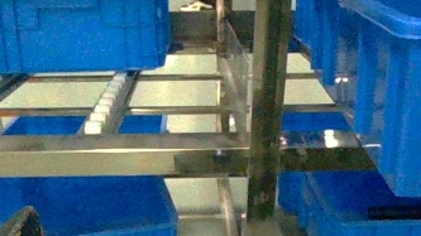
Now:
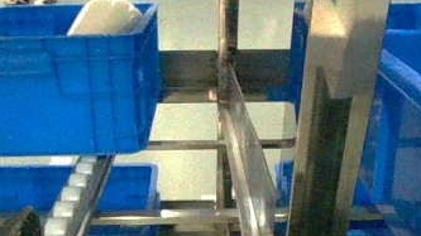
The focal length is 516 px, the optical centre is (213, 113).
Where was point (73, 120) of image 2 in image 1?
[111, 43]
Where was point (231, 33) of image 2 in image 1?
out of view
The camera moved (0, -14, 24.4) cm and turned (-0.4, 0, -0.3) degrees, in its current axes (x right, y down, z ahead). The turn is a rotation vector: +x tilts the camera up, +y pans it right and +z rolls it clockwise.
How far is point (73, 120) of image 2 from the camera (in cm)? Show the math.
In image 1: (111, 43)
Lens distortion: small
With the camera's turn undone = (111, 43) rotated by (0.4, 0, 0.3) degrees = (111, 39)
Disparity in y = 39 - 120 = -81 px
Pixels from centre = 39 - 113 = -74 px
Depth = (focal length * move down - pixels from centre * move ahead) / disparity = (516 * (-14) - (-74) * 24.4) / (-81) = (-7224 - (-1805.6)) / (-81) = -5418.4 / (-81) = 66.9 cm
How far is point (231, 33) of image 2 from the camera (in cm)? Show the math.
In image 1: out of view, so can't triangulate
Depth ≈ 102.8 cm
